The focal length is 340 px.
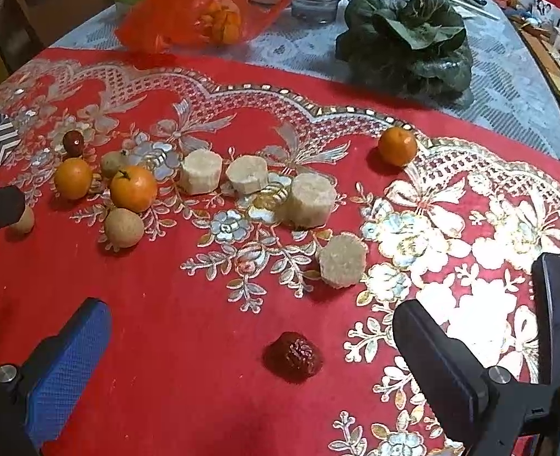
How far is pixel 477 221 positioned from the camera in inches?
9.43

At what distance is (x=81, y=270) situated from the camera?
209 mm

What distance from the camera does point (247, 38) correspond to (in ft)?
1.25

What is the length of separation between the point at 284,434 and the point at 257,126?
0.24m

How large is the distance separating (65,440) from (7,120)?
31.0 cm

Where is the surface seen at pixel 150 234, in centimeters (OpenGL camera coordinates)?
(-9.1, -0.5, -22.8)

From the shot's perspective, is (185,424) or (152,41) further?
(152,41)

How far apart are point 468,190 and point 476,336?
12.7cm

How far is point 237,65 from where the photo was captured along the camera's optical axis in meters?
0.35

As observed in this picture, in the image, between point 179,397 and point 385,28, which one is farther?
point 385,28

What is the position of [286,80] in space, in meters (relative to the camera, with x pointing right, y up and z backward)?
(0.009, 0.156, -0.335)

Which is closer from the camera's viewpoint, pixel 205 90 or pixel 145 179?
pixel 145 179

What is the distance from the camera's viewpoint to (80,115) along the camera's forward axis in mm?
306

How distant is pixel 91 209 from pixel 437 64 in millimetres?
348

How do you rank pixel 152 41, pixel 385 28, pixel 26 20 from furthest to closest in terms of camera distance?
pixel 26 20, pixel 152 41, pixel 385 28

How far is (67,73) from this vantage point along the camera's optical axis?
1.183 ft

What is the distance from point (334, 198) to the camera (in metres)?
0.23

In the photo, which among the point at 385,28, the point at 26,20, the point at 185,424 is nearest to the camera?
the point at 185,424

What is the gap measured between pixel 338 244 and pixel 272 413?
107mm

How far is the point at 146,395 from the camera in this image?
16.8cm

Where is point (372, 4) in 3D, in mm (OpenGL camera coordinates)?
(109, 243, -306)

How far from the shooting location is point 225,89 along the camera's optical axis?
12.77 inches

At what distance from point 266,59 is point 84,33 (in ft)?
1.18
